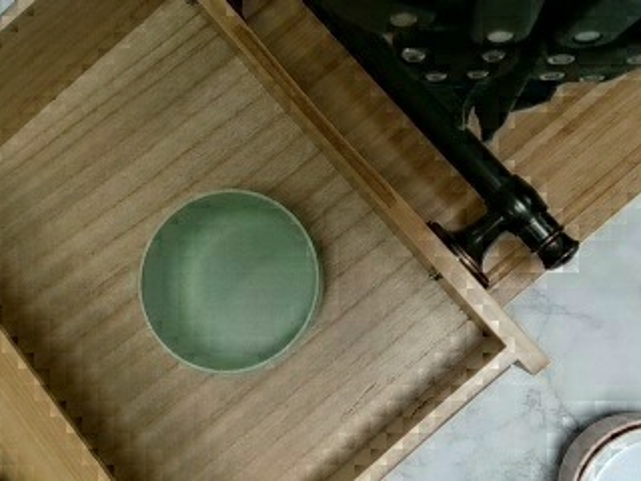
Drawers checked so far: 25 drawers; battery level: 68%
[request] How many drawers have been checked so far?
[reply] So far, 25 drawers have been checked.
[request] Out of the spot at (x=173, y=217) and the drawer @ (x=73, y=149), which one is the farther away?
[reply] The drawer @ (x=73, y=149) is further.
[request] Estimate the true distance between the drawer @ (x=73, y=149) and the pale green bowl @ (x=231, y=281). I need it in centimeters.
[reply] 15.6 centimeters or so.
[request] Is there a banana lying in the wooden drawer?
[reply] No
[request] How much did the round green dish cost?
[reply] Can't tell from the photo
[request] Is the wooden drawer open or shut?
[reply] Open
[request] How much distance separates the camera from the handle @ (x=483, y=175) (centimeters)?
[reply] Around 35.6 centimeters.
